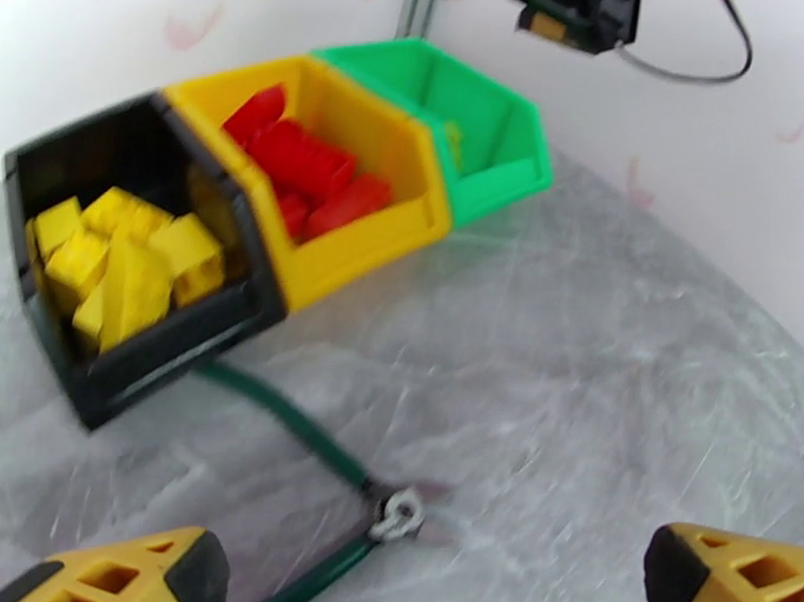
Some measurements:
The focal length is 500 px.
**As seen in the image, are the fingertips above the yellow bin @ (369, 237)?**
No.

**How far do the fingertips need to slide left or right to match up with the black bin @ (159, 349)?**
Left 5.0 inches.

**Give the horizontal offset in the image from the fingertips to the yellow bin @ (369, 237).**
Left 1.6 inches.

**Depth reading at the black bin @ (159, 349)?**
Approx. 7.7 inches.

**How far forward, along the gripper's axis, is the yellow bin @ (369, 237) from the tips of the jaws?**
Approx. 7.9 inches.

